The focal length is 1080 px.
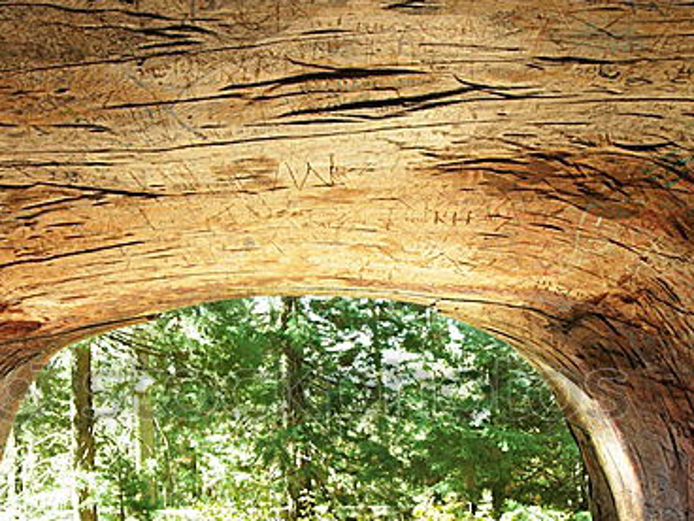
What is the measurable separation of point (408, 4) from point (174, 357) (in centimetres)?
960

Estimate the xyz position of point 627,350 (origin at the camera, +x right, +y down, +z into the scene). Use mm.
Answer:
(584, 191, 2273)

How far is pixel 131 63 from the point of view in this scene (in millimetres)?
1203

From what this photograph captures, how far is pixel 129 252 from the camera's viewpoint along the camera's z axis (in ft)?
6.22

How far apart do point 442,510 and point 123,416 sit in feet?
14.9

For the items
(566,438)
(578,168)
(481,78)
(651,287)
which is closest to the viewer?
(481,78)

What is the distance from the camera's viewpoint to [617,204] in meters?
1.67

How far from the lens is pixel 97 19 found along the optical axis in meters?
1.12

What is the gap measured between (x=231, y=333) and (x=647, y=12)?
893cm

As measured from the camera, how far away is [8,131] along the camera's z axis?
52.8 inches

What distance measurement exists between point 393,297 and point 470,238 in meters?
0.83

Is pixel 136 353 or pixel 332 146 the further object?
pixel 136 353

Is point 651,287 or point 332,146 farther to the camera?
point 651,287

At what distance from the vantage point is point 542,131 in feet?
4.73

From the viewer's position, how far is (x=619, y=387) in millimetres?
2447

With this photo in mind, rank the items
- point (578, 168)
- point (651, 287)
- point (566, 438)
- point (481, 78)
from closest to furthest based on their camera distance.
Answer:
point (481, 78), point (578, 168), point (651, 287), point (566, 438)

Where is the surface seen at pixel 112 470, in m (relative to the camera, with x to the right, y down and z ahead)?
(-2.33, 2.08, 10.46)

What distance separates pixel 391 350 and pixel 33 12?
31.0 ft

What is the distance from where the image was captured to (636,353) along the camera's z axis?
2.25m

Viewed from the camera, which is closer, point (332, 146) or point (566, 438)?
point (332, 146)

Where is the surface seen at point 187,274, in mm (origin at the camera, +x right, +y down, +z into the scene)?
(-326, 32, 2205)

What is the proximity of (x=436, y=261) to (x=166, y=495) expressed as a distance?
10307 mm

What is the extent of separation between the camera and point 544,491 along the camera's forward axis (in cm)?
966
